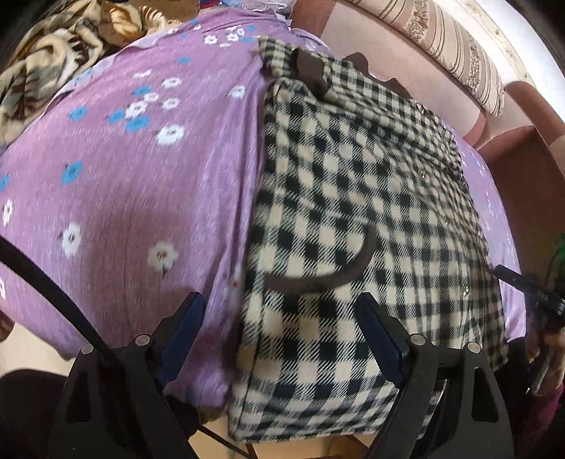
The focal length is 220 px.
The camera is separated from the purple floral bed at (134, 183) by 12.6 centimetres.
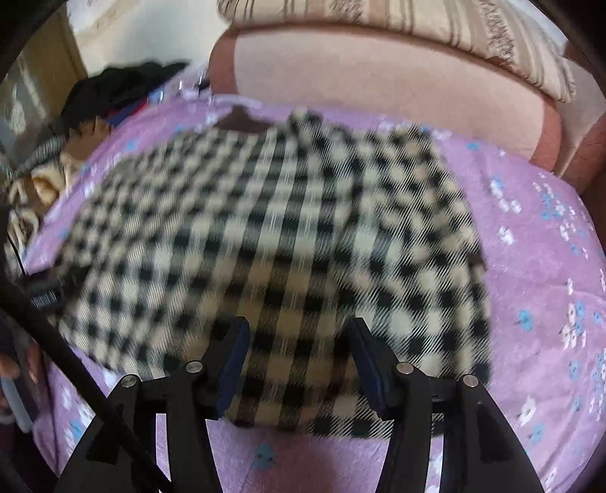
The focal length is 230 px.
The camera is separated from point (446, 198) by 16.8 centimetres.
